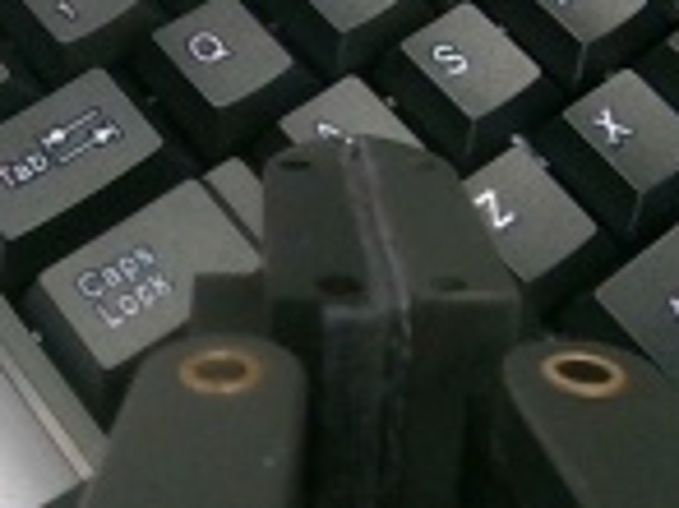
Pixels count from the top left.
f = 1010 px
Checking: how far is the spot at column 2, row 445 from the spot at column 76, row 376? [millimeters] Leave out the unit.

20

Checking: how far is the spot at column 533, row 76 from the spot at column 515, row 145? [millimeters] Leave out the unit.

9

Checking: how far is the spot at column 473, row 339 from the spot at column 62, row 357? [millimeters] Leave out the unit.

51

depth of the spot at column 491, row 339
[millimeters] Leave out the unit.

77

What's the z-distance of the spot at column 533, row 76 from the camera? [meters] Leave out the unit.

0.125

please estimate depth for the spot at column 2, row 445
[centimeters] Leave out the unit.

11.8

